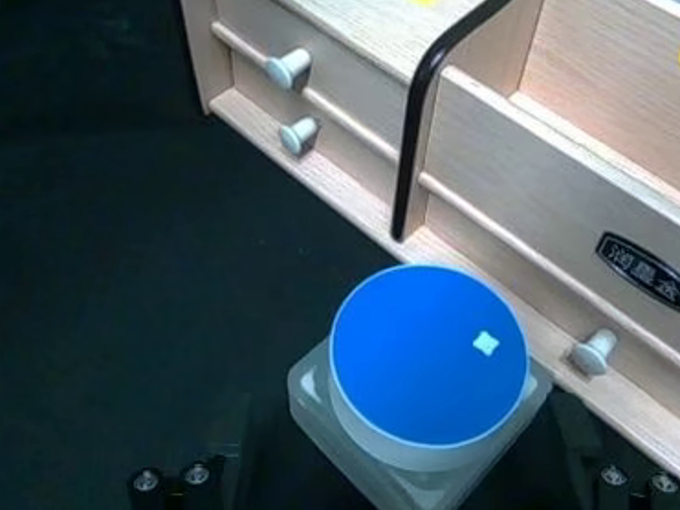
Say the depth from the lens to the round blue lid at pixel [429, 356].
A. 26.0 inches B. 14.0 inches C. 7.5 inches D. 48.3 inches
C

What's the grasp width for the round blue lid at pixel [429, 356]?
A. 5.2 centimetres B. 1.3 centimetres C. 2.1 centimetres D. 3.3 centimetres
A

